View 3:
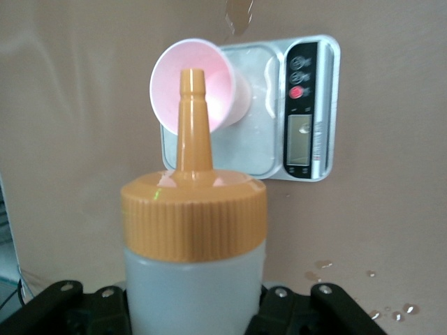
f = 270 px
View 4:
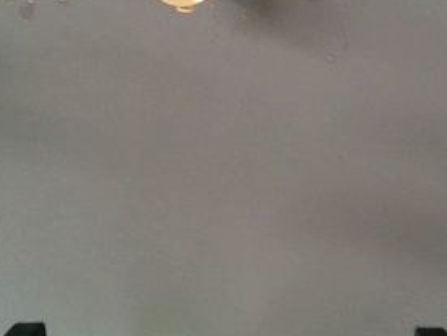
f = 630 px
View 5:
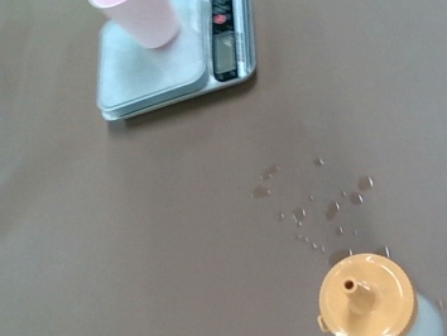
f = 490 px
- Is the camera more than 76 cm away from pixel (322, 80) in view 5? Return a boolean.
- False
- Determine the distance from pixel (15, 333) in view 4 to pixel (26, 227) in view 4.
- I get 55.3 cm.
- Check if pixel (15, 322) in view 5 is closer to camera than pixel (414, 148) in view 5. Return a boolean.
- False
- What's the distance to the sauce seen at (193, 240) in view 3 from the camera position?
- The camera is 8.6 cm from the sauce seen at (193, 240) in view 3.
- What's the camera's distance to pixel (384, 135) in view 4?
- 57.5 cm.
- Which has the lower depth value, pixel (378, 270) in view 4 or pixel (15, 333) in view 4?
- Pixel (15, 333) in view 4 is closest.
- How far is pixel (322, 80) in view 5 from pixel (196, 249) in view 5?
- The distance is about 22.5 cm.
